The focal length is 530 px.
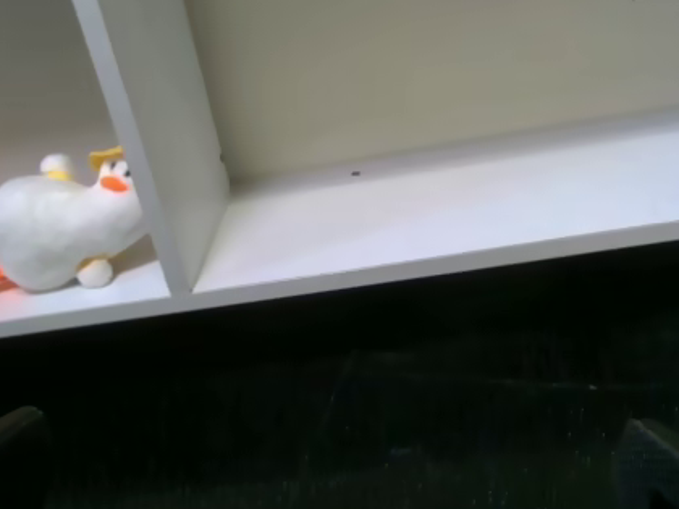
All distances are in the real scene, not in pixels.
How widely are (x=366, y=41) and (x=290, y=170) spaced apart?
129mm

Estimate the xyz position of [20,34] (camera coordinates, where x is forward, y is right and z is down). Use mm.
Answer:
(394, -248, -171)

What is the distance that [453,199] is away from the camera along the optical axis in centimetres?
37.8

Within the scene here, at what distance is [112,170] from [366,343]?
212 millimetres

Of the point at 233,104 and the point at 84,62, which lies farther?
the point at 233,104

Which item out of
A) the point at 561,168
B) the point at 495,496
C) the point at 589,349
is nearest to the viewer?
the point at 495,496

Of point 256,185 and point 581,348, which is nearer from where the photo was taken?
point 581,348

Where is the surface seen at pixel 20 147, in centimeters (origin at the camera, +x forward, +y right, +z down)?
(43.2, -27.2, -9.1)

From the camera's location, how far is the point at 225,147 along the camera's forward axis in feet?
1.547

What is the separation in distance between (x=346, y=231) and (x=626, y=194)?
0.178 m

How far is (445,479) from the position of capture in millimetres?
284

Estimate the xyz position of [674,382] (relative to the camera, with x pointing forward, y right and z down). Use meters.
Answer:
(0.320, 0.195, 0.075)

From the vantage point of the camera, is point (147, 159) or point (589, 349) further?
point (589, 349)

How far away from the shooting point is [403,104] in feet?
1.532

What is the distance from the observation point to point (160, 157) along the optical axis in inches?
11.56

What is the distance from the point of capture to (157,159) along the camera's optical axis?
0.290 meters

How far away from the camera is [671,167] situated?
0.373 m

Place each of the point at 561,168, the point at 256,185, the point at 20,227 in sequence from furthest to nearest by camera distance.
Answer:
1. the point at 256,185
2. the point at 561,168
3. the point at 20,227

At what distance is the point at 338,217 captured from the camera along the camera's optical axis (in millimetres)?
381

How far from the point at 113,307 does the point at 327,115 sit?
0.819ft

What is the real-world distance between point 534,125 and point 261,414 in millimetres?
345

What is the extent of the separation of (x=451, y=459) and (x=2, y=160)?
42.6 cm

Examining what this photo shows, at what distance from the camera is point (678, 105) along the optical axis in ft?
1.579
